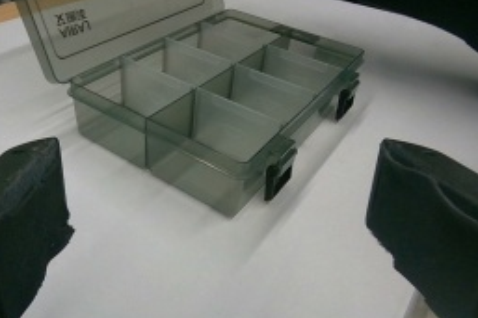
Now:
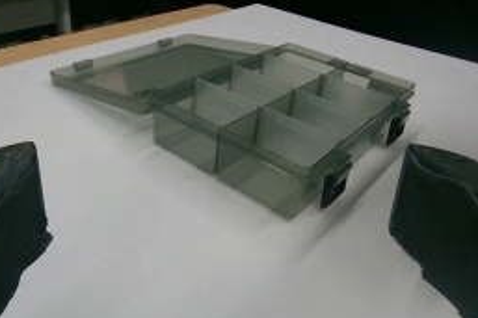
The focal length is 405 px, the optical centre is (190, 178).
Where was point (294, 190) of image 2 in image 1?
[233, 187]
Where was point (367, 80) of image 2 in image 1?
[314, 48]
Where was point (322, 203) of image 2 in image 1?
[266, 195]
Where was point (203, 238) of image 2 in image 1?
[133, 249]
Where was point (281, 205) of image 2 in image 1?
[220, 202]
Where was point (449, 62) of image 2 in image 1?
[400, 20]
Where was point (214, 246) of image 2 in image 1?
[145, 257]
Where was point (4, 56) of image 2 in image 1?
out of view
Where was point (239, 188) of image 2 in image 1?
[174, 184]
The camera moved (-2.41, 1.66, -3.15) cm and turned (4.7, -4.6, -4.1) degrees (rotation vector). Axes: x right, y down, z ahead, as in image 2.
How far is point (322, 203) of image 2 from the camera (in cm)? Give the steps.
Match in image 1: (266, 195)
Lens distortion: small
Corrected for the turn = (266, 195) rotated by (-4.7, 4.6, 4.1) degrees = (298, 236)
Disparity in y = 236 − 203 = 33 px
Pixels from centre = 236 − 178 = 58 px
Depth = (focal length × move down − pixels from centre × move ahead) / disparity = (405 × 1.66 − 58 × (-3.15)) / 33 = (672.3 − (-182.7)) / 33 = 855 / 33 = 25.9 cm
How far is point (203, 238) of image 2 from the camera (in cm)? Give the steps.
Match in image 1: (133, 249)
Lens distortion: small
Corrected for the turn = (133, 249) rotated by (-4.7, 4.6, 4.1) degrees = (159, 280)
Disparity in x = 159 − 203 = -44 px
Pixels from centre = 159 − 190 = -31 px
Depth = (focal length × move right − pixels from centre × move ahead) / disparity = (405 × (-2.41) − (-31) × (-3.15)) / (-44) = (-976.05 − 97.65) / (-44) = -1073.7 / (-44) = 24.4 cm
